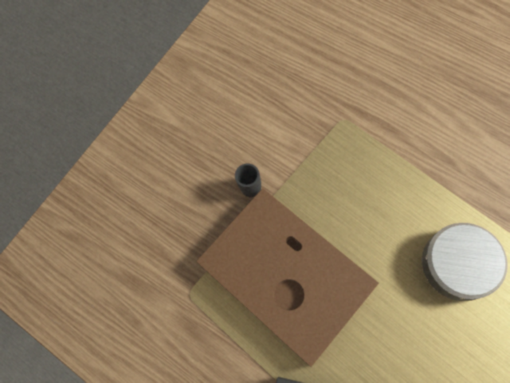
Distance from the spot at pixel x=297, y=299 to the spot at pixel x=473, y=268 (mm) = 195
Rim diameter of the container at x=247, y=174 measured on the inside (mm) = 25
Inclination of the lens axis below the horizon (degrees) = 71
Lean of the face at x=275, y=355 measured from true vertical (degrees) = 90
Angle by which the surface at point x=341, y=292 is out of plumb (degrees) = 90
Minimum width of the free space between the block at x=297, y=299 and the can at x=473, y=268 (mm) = 57
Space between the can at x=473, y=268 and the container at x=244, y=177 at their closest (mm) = 207
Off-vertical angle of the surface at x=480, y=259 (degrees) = 90
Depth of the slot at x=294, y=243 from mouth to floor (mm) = 15
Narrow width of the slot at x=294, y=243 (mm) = 11
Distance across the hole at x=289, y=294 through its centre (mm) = 35
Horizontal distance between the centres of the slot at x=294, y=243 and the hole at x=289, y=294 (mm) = 59
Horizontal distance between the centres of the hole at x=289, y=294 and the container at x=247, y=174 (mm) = 146
